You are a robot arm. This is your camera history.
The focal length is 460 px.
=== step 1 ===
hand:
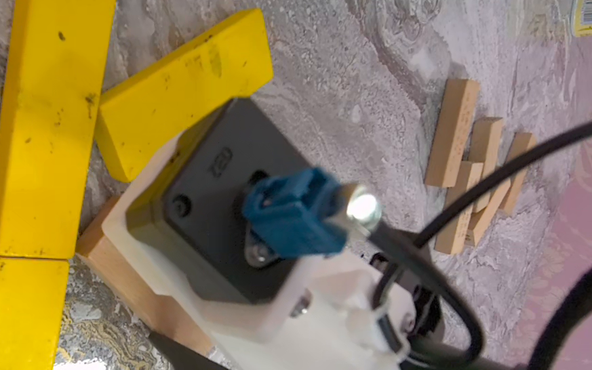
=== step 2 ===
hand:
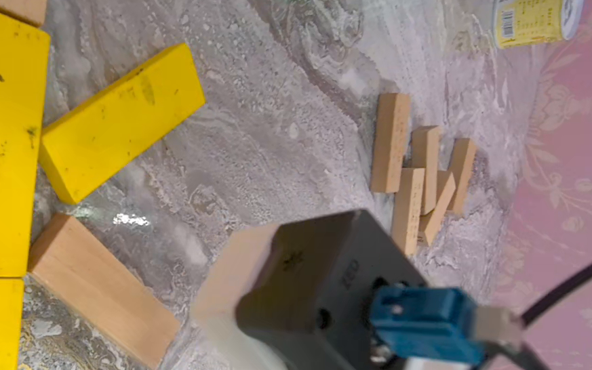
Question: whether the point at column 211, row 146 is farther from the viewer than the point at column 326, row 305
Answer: yes

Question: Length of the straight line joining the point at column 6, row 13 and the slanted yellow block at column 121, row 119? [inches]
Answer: Roughly 2.3 inches in a straight line.

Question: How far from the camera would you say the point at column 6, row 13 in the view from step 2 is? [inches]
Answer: Estimated at 6.0 inches.

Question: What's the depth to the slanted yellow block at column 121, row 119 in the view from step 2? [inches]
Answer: The camera is 7.7 inches from the slanted yellow block at column 121, row 119 in the view from step 2.

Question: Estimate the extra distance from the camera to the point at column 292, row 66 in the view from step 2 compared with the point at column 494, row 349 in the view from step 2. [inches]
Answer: The point at column 292, row 66 in the view from step 2 is farther by 8.9 inches.

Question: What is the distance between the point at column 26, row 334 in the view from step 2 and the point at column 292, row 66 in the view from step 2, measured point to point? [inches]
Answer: 9.0 inches or so.

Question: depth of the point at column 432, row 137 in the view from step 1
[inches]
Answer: Close to 16.2 inches.

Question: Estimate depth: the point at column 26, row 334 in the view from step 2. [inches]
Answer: Depth: 6.8 inches.

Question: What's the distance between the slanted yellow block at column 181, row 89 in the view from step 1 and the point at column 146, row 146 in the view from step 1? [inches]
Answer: I'd say 1.0 inches.

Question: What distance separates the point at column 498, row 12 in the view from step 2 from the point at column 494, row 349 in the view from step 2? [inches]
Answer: That's roughly 23.3 inches.

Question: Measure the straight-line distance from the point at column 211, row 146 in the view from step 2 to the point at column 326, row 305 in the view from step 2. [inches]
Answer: Straight line: 7.2 inches.

